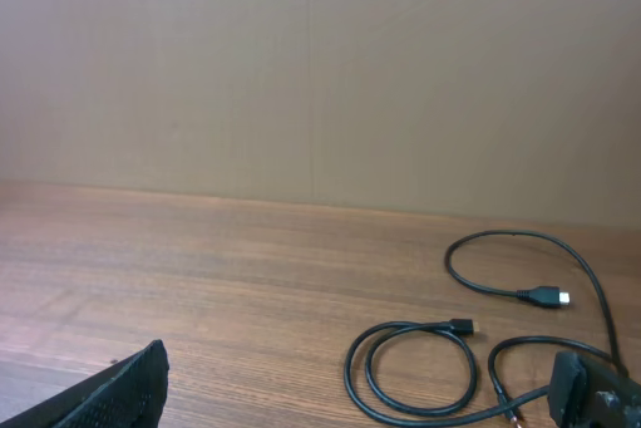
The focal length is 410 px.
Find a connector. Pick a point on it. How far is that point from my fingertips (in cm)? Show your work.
Where the fingertips would meet: pixel (364, 370), depth ~ 9.5 cm
Connector: pixel (546, 296), depth ~ 41.3 cm
Forward = object depth - fingertip depth = 41.3 - 9.5 = 31.8 cm
Right of the fingertips ~ 18.5 cm
Down from the fingertips ~ 4.2 cm
Distance = sqrt(forward**2 + right**2 + down**2) = sqrt(31.8**2 + 18.5**2 + 4.2**2) = 37.0 cm
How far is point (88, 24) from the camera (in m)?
0.605
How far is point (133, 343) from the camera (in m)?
0.367
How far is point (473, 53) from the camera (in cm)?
53.0
